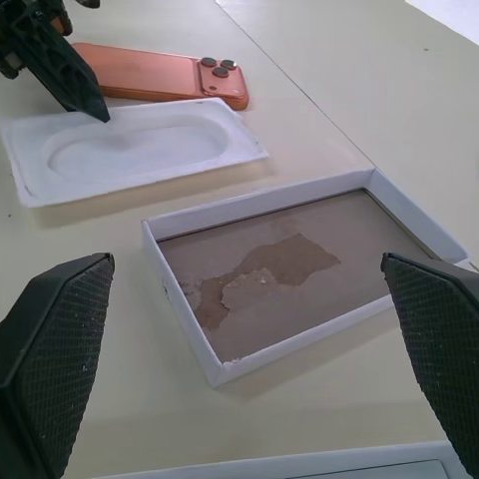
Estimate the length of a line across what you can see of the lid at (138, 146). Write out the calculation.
Real span: about 17.8 cm
Edge pixels: (12, 165), (248, 131)
Span in pixels = sqrt((248 - 12)^2 + (165 - 131)^2) = 238 px
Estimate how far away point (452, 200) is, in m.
0.30
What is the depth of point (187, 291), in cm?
21.1
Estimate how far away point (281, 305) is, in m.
0.21
